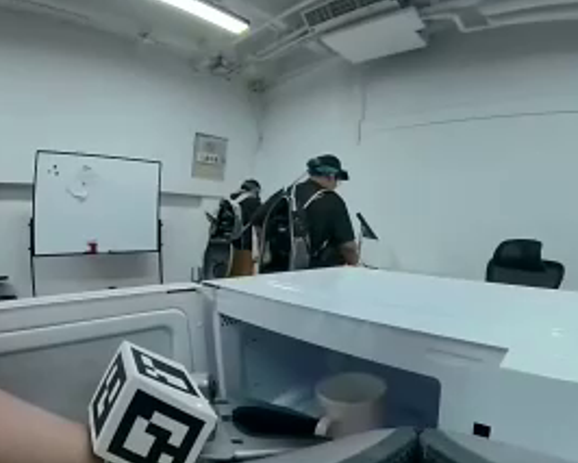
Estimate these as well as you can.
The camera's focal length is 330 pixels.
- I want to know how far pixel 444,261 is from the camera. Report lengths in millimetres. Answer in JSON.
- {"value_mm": 2598}
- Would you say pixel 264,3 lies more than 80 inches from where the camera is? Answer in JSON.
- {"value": true}
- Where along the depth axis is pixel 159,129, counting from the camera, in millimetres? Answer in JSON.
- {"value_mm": 4087}
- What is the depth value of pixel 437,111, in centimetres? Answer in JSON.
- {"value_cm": 275.5}
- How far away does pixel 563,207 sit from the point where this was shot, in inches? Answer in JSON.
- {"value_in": 72.3}
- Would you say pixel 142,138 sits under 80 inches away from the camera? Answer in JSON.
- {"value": false}
